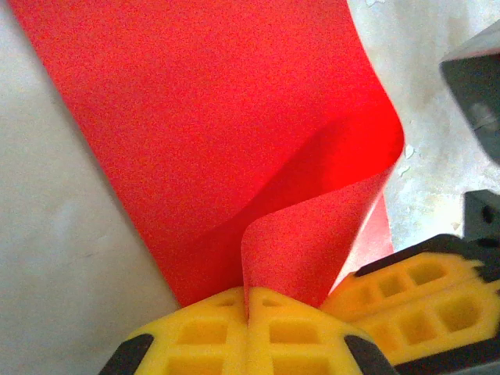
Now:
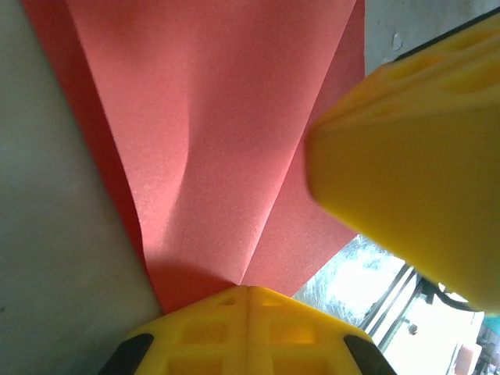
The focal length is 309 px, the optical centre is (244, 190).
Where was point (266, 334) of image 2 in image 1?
on the gripper
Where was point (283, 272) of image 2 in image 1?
hidden
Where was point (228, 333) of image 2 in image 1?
on the gripper
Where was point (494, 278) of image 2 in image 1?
out of view
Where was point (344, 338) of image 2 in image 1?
on the gripper
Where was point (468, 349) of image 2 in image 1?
out of view
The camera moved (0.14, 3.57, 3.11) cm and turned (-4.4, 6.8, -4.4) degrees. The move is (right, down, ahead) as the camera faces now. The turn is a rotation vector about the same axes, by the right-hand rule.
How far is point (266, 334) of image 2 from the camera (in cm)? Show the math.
Match in image 1: it moves with the camera, so can't triangulate
Depth ≈ 6.5 cm
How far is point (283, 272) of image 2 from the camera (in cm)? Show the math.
Match in image 1: hidden, so can't triangulate
Depth ≈ 10.4 cm
